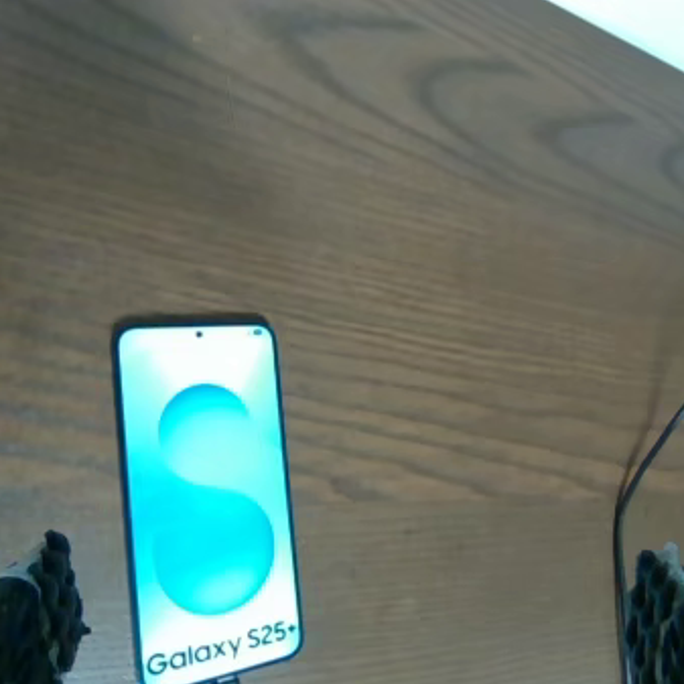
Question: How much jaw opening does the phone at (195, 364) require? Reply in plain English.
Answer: I'd estimate 75 mm.

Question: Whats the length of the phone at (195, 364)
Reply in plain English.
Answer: 161 mm or so.

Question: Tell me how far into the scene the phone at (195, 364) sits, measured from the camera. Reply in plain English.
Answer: It's 299 mm away.

